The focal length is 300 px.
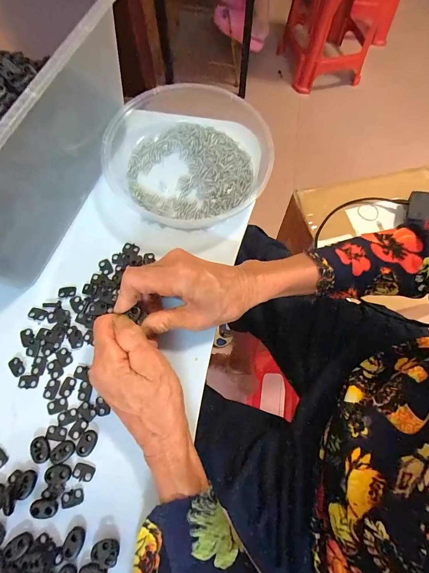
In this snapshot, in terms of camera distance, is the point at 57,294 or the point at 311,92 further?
the point at 311,92

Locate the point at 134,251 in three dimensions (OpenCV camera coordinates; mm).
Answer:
(-89, -39, 336)

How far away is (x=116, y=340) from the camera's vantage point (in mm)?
246

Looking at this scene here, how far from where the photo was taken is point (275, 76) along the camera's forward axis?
1.576 meters

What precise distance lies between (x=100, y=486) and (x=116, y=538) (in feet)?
0.133

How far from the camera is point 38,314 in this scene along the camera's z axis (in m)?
0.313

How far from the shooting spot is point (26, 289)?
0.322m

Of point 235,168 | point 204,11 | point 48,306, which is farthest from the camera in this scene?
point 204,11

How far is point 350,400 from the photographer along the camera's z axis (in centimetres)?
32.4

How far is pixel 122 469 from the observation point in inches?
10.44

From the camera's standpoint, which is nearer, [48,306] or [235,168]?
[48,306]

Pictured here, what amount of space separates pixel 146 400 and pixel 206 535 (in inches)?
4.11

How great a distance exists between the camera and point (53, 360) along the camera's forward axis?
0.975ft

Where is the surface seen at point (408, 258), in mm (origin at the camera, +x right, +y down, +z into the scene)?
(195, -27, 293)

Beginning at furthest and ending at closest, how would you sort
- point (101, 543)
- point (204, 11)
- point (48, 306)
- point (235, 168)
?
point (204, 11) > point (235, 168) > point (48, 306) > point (101, 543)

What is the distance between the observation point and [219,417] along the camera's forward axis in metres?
0.447

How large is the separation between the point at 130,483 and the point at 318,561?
223 mm

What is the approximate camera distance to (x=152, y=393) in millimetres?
228

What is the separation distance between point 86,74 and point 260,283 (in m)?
0.354

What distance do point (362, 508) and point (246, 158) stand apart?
38.6 cm

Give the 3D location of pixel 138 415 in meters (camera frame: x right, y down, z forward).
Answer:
(-0.058, 0.098, 0.225)
